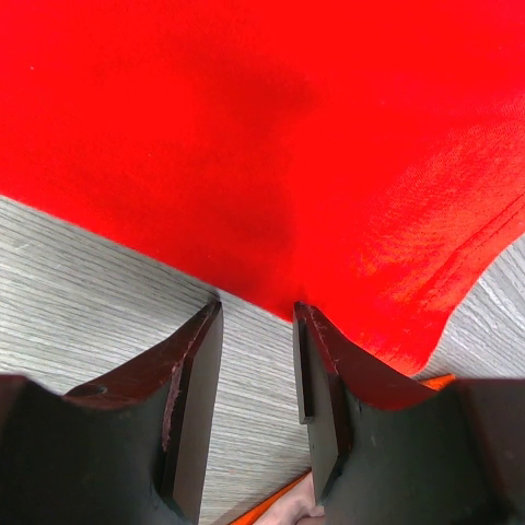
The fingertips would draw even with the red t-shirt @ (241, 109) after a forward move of 0.7 inches.
